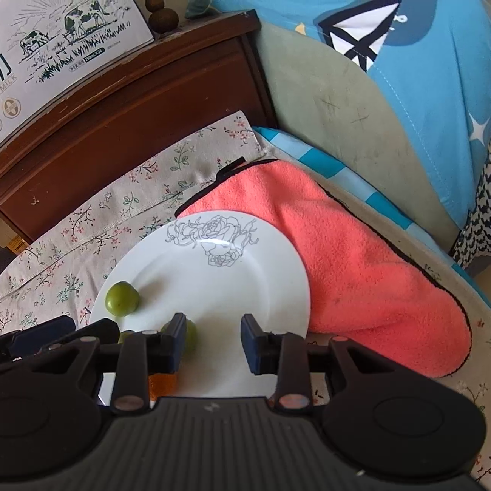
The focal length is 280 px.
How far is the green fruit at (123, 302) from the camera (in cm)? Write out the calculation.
True span ~ 3.0 cm
Edge pixels: (110, 287), (132, 312)
Span in pixels = sqrt((132 - 110)**2 + (312 - 287)**2) = 33 px
Depth = focal length * true span / span in pixels = 280 * 3.0 / 33 = 25.5 cm
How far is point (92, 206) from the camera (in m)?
0.357
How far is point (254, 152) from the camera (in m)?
0.354
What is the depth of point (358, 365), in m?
0.074
